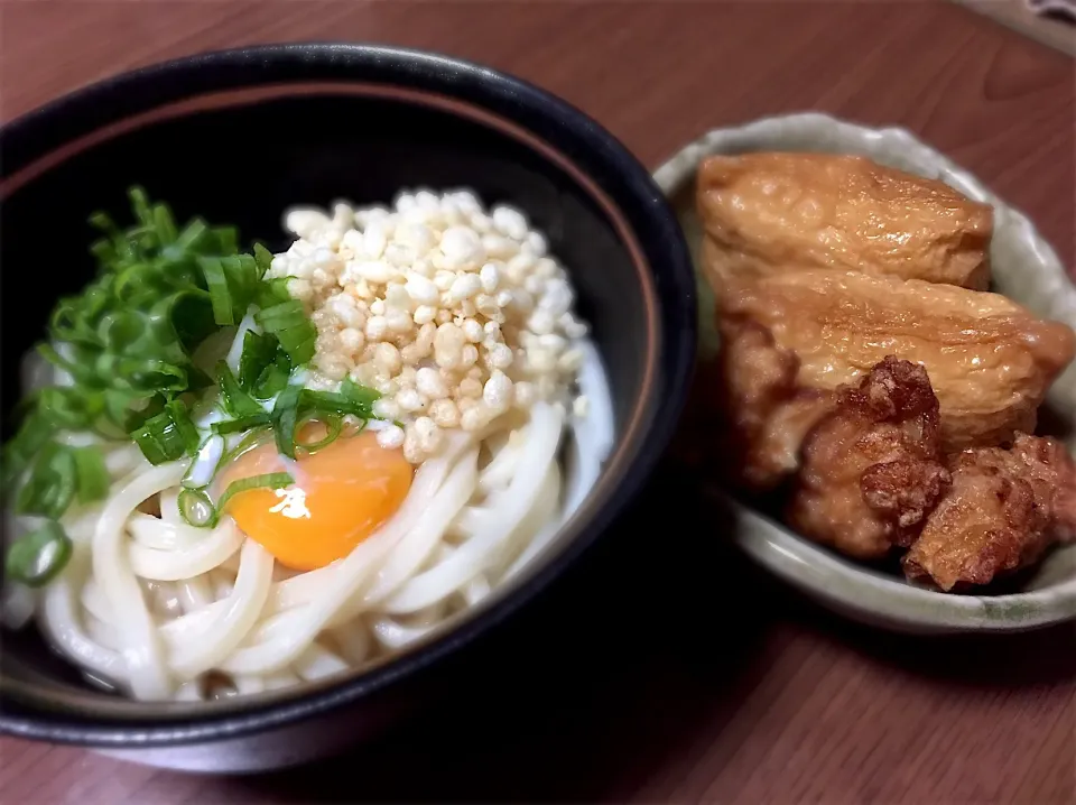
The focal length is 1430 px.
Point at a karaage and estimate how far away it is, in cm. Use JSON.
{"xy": [873, 463], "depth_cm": 31.6}
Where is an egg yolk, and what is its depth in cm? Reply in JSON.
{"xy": [319, 499], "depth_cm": 29.7}
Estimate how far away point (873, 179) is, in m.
0.34
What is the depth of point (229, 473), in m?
0.30
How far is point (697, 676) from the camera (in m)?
0.32
